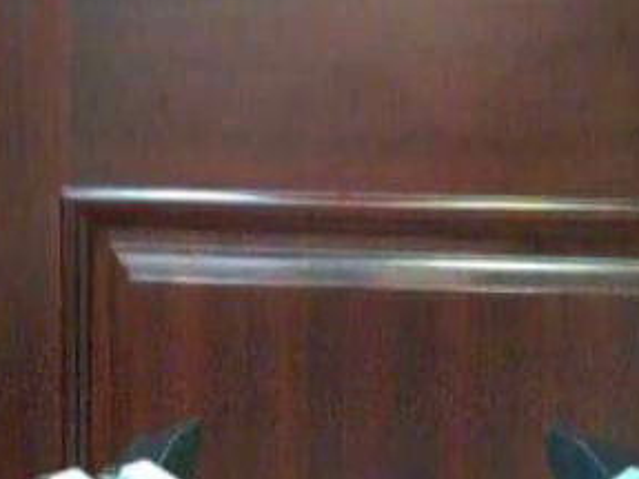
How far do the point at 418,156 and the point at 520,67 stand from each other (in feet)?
0.26

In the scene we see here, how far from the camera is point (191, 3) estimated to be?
475mm

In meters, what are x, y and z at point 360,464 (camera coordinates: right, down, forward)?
(0.027, 0.112, 0.487)

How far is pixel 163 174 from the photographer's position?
1.579 feet

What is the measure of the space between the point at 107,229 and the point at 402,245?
0.645 feet

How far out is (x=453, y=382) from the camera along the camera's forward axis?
0.48 meters

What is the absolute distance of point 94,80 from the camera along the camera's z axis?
480 mm

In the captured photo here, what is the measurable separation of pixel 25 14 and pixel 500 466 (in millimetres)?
389

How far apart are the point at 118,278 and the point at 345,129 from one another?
6.63 inches

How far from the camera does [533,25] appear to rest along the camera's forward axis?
466 millimetres

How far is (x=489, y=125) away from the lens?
0.47 metres

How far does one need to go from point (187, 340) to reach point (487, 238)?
20.6 cm

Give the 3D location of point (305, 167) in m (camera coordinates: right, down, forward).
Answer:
(-0.010, -0.036, 0.477)

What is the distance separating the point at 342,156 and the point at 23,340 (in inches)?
9.20

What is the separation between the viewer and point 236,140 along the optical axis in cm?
47.8

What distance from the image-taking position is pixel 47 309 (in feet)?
1.60

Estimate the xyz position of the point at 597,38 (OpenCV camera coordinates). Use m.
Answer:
(0.182, -0.099, 0.464)

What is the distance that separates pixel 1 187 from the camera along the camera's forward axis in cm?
48.6
